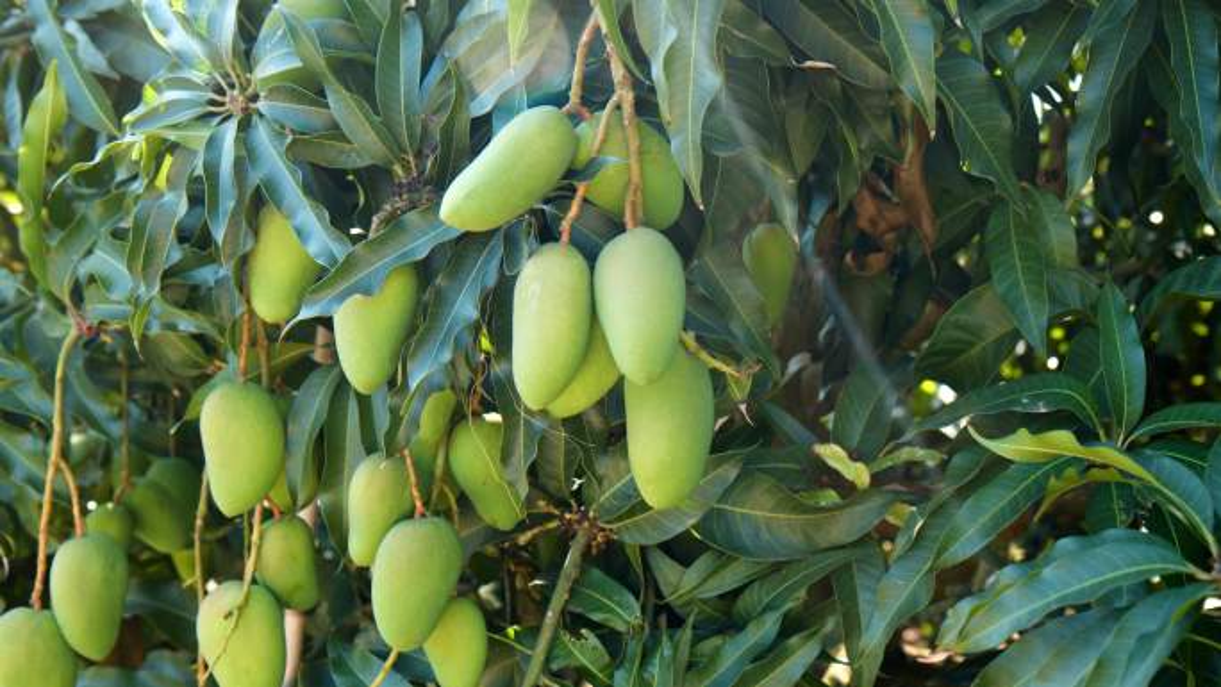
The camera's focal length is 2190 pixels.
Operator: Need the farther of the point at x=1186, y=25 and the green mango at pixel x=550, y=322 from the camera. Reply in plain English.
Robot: The point at x=1186, y=25 is the farther one.
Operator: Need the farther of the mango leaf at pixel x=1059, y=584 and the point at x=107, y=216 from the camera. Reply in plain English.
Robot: The point at x=107, y=216 is the farther one.
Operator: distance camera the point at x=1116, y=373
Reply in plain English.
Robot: About 5.1 feet.
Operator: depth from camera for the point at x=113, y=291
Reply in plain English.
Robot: I'd estimate 5.7 feet.
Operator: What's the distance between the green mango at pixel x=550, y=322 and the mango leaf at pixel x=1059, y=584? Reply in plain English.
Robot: It's about 1.2 feet.
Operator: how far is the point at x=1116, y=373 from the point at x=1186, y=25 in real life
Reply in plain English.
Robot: Looks like 0.8 feet.
